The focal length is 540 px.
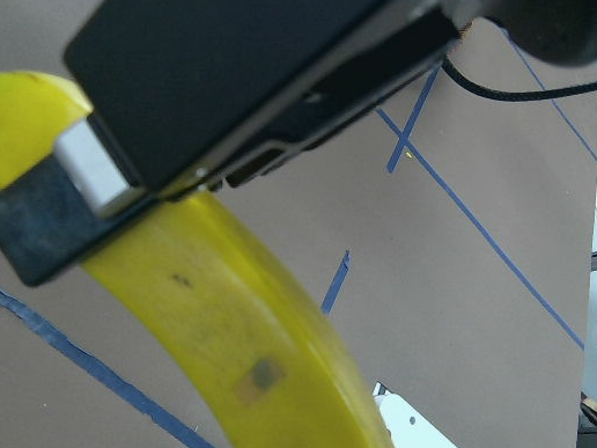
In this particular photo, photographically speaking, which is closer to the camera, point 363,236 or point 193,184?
point 193,184

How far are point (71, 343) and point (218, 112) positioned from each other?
0.294m

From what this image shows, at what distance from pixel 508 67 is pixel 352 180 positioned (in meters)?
0.465

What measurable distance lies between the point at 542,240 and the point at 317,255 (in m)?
0.425

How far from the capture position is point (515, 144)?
782mm

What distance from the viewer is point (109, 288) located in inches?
4.54

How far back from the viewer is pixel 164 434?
346mm

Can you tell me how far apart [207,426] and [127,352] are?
75mm

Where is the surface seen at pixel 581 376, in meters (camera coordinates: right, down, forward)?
(0.371, 0.200, 0.708)

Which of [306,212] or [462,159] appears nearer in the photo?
[306,212]

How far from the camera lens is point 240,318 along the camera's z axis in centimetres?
11.1

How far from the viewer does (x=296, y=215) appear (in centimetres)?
47.2

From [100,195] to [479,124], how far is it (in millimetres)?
703

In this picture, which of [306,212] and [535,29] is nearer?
[535,29]

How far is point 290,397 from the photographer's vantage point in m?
0.111

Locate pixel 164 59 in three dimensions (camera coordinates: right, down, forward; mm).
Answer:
(-19, -24, 77)

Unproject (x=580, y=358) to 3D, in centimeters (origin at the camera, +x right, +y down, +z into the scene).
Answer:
(37.6, 17.9, 72.0)

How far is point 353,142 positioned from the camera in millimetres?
549

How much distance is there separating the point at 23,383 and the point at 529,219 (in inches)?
25.66

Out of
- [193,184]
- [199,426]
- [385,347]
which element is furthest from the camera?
[385,347]

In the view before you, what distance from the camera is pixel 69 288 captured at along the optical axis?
0.335 metres

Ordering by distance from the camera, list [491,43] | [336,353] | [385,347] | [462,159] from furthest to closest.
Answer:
[491,43], [462,159], [385,347], [336,353]

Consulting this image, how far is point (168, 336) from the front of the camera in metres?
0.114
